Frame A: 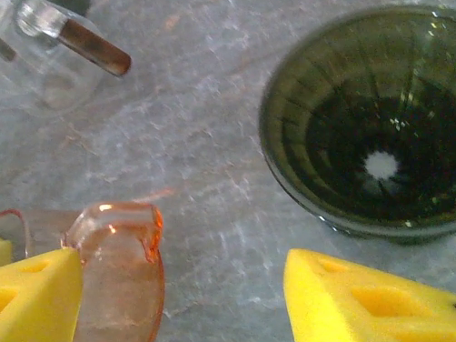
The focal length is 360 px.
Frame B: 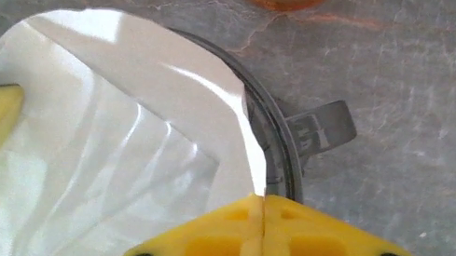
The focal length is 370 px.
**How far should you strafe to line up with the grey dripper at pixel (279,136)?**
right 0.004 metres

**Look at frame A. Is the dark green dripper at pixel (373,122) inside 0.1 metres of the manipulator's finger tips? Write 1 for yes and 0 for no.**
0

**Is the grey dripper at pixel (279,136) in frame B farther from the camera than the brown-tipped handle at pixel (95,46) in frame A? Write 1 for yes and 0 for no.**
0

